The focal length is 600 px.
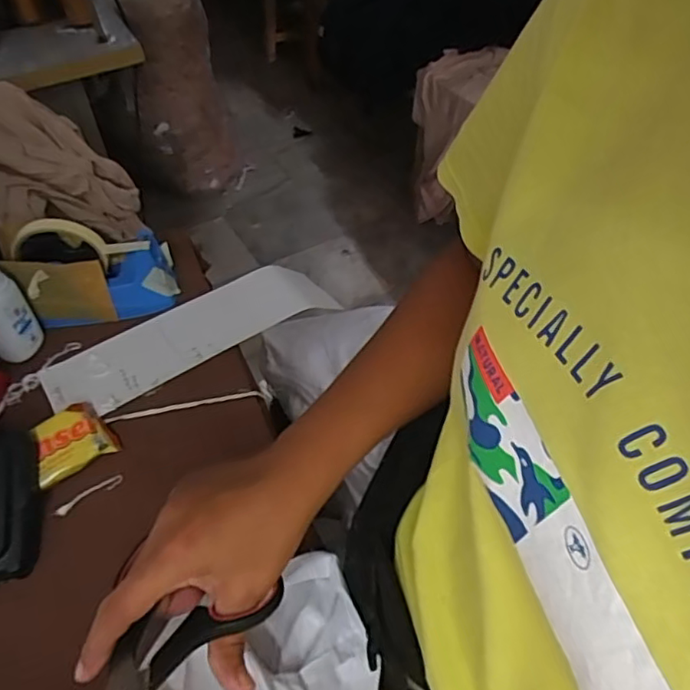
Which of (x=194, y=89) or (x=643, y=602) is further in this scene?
(x=194, y=89)

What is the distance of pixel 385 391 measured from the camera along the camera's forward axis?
0.385 metres

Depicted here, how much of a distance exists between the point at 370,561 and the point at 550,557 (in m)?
0.185

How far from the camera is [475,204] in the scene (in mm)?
354

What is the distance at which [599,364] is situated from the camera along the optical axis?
0.673ft

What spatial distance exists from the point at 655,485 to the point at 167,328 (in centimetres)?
51.2

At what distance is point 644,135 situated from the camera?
0.198 meters

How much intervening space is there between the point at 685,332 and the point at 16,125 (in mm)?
780

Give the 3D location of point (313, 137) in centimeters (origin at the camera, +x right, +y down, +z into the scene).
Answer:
(-12.0, -78.2, 216.2)

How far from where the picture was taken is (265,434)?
0.553 m

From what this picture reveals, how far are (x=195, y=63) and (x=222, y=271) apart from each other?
0.606 meters

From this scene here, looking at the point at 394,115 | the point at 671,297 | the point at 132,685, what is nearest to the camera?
the point at 671,297

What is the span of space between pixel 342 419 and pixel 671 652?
224 mm

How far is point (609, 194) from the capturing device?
8.15 inches

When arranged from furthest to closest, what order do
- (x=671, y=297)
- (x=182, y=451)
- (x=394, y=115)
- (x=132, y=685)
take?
(x=394, y=115) > (x=182, y=451) > (x=132, y=685) > (x=671, y=297)

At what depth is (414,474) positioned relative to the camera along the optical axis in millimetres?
404

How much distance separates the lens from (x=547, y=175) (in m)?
0.235

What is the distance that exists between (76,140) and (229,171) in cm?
122.1

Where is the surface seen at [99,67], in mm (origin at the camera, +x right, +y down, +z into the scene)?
(-509, -576, 1180)

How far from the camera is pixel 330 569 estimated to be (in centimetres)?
44.5

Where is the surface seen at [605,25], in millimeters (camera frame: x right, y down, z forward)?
(99, -122, 216)

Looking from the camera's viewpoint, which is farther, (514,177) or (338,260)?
(338,260)

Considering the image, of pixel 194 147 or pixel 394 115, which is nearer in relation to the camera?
pixel 194 147
